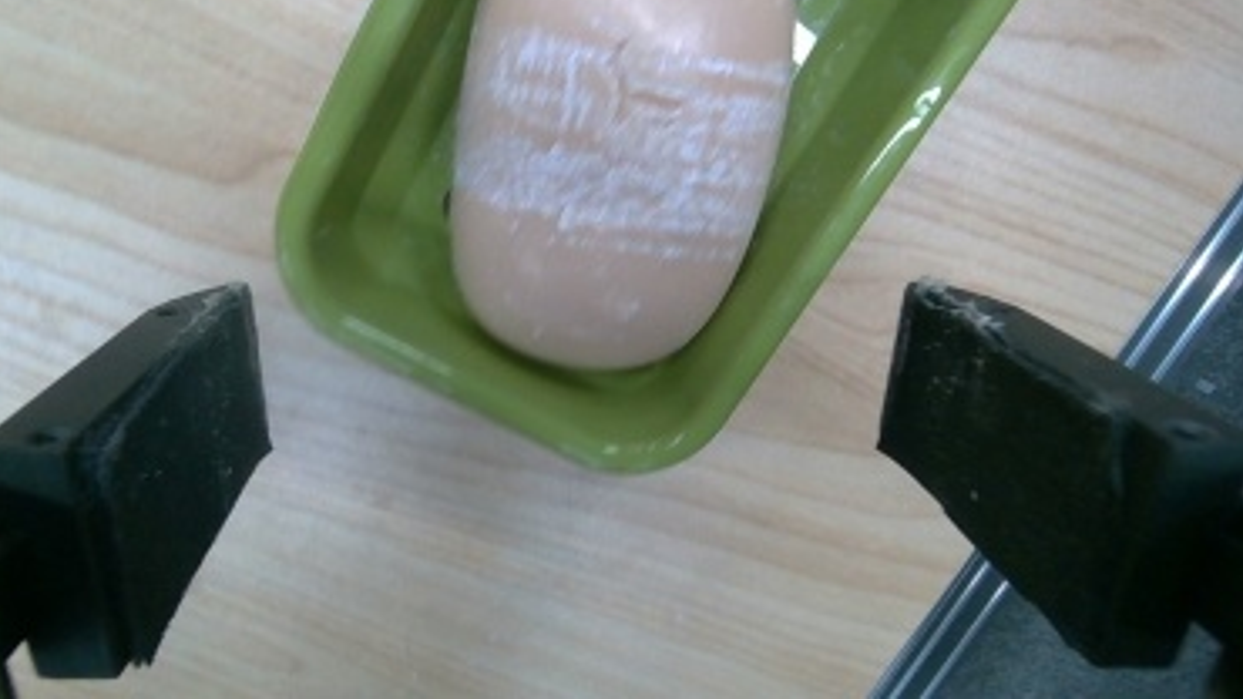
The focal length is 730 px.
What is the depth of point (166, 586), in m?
0.068
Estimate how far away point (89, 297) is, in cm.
16.9
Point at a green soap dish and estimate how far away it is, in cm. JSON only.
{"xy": [377, 253], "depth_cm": 15.3}
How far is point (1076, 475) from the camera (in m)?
0.065
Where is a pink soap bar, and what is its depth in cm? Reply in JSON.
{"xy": [619, 129], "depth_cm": 11.3}
